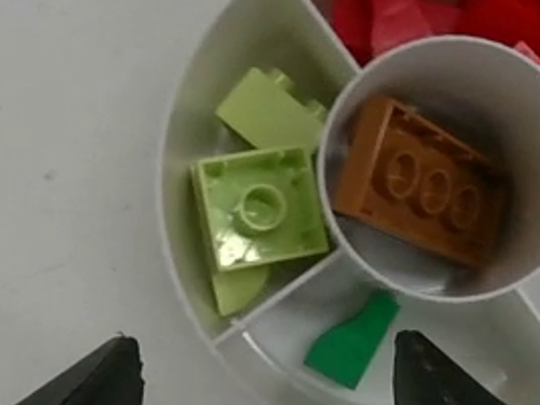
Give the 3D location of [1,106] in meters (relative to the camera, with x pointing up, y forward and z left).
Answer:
(0.037, 0.315, 0.104)

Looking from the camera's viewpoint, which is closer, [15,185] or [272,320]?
[272,320]

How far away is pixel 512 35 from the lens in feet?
0.772

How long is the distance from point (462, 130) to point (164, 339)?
0.448ft

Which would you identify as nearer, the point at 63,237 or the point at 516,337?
the point at 516,337

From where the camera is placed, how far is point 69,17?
1.038 ft

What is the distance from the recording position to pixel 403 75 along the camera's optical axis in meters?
0.199

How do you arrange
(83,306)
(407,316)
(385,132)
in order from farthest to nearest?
(83,306)
(407,316)
(385,132)

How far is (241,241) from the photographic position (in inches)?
8.70

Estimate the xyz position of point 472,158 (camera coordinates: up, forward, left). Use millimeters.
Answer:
(12, 232, -59)

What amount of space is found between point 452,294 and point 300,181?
5.5 cm

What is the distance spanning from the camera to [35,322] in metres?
0.306

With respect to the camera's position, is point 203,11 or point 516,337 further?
point 203,11

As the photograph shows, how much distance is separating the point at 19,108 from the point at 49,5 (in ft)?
0.137

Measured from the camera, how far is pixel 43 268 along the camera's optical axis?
0.308 meters

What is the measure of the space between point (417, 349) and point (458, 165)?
0.385ft

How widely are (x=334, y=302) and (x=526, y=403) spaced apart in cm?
7.2

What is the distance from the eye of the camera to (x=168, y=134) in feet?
0.699

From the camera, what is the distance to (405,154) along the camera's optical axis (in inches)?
8.56

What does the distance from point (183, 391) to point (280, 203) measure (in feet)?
0.366

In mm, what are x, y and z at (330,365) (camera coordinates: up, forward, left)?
(-52, 252, -19)

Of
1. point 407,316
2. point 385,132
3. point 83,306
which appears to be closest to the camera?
point 385,132

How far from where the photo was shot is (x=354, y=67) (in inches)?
8.24
